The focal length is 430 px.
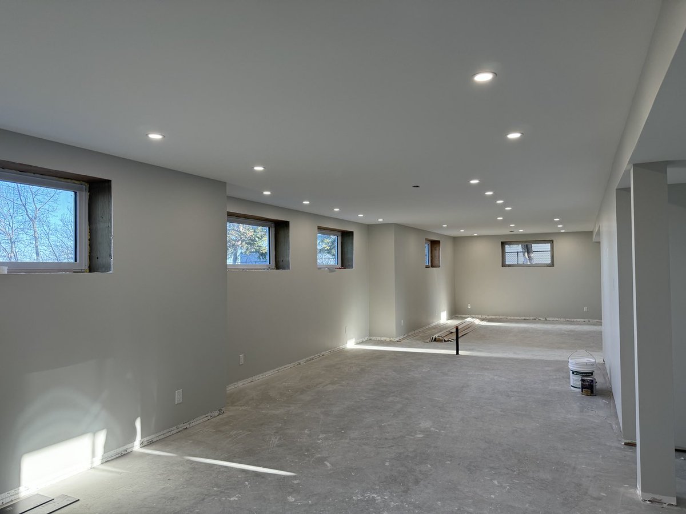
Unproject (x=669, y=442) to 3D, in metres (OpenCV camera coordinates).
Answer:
(2.01, 1.14, 2.66)

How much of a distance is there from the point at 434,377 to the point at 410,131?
3.95m

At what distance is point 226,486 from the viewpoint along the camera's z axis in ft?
9.63

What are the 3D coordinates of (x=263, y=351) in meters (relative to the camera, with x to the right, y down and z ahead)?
(-1.09, 1.30, 5.95)

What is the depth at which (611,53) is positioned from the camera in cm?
180

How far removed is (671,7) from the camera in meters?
1.35

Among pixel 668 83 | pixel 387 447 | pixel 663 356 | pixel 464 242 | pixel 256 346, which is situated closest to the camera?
pixel 668 83

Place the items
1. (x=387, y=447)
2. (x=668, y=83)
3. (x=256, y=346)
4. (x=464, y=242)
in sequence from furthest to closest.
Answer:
(x=464, y=242) > (x=256, y=346) > (x=387, y=447) > (x=668, y=83)

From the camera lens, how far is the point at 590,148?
334cm

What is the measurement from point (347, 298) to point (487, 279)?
6.11m

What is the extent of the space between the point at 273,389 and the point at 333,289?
2667 mm

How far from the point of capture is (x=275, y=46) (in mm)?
1752

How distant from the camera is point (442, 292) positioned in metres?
11.8

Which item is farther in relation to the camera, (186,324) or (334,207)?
(334,207)

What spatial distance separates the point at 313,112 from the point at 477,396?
12.7 feet

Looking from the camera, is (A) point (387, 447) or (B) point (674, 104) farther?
(A) point (387, 447)

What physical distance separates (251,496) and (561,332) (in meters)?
8.70

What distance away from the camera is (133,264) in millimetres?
3570

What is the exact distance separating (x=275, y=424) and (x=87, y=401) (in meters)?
1.64

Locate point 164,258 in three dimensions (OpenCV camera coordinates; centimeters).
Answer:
(-158, 2, 385)

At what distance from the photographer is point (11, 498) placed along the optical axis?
2715mm

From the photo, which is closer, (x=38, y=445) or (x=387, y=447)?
(x=38, y=445)

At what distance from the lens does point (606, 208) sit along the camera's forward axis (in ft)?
16.4
